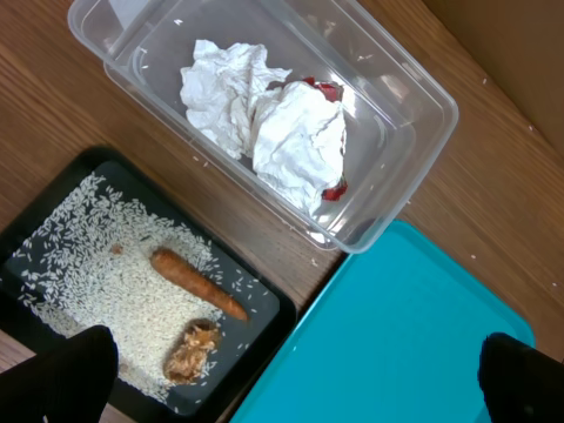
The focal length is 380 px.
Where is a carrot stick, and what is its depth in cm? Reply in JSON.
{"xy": [172, 266], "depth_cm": 38.4}
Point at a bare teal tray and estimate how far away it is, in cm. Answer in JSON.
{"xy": [375, 363], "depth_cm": 46.8}
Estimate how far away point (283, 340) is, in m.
0.431
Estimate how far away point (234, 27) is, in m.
0.419
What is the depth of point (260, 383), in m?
0.425
